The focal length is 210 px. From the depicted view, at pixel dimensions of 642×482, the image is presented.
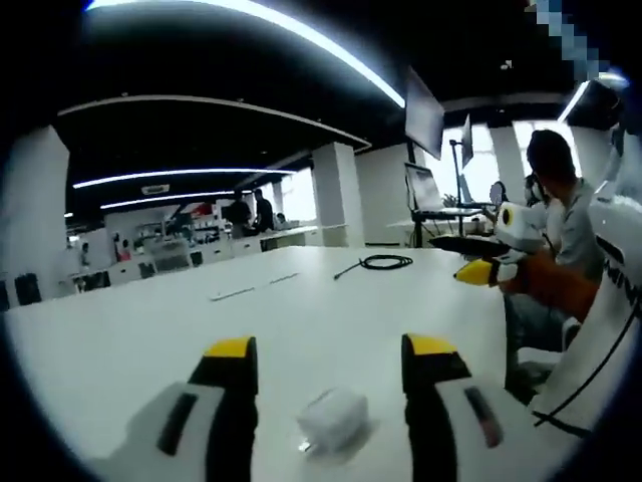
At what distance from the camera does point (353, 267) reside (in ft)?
2.198

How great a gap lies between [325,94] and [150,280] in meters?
3.390

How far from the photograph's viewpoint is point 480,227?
1.756 meters

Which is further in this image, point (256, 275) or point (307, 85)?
point (307, 85)

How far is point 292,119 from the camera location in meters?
3.507

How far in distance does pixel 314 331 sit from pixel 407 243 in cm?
239.7

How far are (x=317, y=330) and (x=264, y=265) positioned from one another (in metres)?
0.599

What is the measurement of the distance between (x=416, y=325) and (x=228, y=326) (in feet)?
1.063

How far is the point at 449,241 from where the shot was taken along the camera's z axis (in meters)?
0.321

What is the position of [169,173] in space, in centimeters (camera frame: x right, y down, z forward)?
(-362.1, -155.8, 371.9)

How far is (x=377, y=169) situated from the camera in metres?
5.448

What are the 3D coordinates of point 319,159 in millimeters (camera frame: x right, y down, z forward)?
(-154, -2071, 5110)

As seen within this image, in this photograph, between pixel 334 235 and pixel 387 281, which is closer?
pixel 387 281

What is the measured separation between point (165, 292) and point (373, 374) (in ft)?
2.280

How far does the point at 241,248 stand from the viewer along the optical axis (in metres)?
2.511

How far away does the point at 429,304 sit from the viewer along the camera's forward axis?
336 mm

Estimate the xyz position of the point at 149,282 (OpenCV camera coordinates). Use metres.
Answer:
(-0.783, 0.187, 0.686)

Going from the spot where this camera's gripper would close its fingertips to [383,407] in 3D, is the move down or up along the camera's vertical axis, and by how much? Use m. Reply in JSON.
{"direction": "down", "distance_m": 0.103}

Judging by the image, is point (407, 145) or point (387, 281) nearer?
point (387, 281)

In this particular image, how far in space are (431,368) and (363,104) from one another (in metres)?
4.116

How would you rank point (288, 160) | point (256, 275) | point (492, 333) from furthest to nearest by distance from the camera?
point (288, 160) → point (256, 275) → point (492, 333)

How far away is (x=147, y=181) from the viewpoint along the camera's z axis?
4.010 m

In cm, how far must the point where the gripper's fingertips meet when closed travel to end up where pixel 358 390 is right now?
12.0

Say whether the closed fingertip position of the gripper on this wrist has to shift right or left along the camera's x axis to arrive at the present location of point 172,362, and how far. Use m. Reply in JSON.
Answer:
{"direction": "left", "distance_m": 0.225}

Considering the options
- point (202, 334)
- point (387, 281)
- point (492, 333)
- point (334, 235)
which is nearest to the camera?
point (492, 333)

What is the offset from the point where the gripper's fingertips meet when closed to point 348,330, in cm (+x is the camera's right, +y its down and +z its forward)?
(3.8, 8.7, 17.7)

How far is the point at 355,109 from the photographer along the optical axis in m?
3.413
